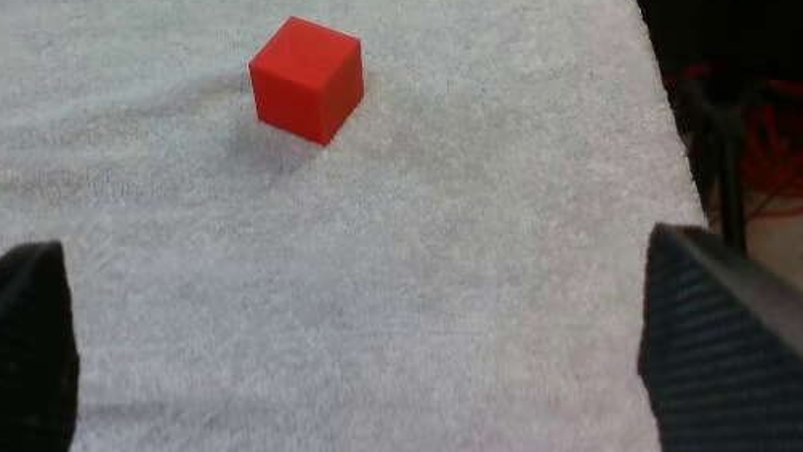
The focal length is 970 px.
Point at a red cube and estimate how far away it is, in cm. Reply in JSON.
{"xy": [308, 72], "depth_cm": 44.6}
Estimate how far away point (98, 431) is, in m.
0.377
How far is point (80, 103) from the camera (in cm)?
49.9
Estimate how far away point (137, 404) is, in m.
0.383
